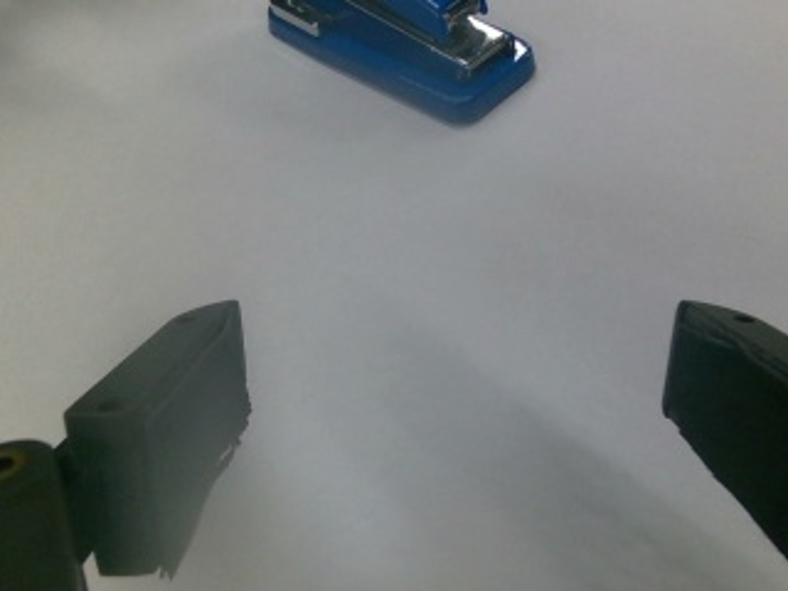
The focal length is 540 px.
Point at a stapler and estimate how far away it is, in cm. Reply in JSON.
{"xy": [414, 45], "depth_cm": 20.8}
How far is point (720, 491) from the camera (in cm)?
12.6
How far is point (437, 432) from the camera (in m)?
0.144
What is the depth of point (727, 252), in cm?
15.9
